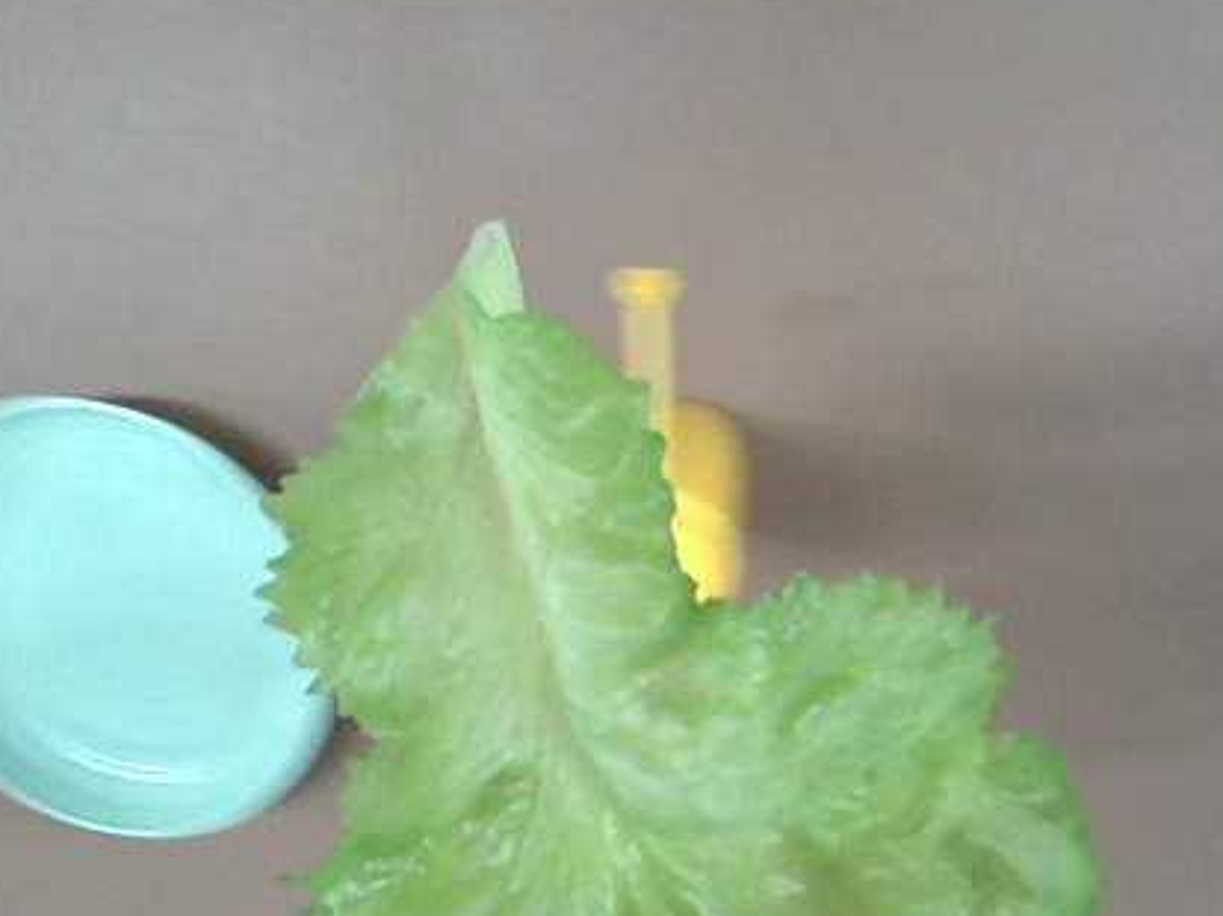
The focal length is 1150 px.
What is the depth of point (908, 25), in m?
0.39
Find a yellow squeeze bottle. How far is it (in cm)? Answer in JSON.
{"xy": [704, 441], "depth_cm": 39.4}
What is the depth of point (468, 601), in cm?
17.0
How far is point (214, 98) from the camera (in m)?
0.42
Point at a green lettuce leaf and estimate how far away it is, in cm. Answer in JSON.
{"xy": [763, 811], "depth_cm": 16.2}
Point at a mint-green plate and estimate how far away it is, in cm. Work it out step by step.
Pixel: (66, 548)
Endpoints: (23, 399), (153, 835)
Size in the image = sqrt((153 - 23)^2 + (835 - 399)^2) = 455 px
Physical size ≈ 19.7 cm
Depth = focal length * physical size / size in the image = 1150 * 19.7 / 455 = 49.8 cm
